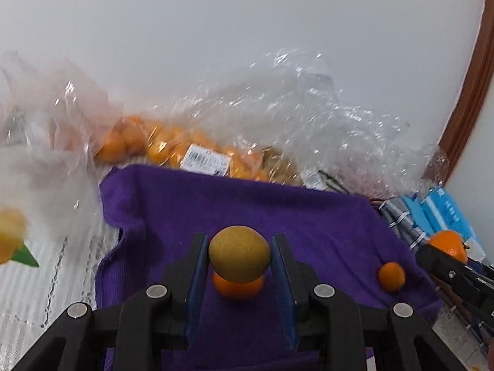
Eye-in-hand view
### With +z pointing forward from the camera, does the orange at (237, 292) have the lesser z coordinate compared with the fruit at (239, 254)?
No.

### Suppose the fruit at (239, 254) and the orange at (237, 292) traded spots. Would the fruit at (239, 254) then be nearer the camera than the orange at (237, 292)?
No.

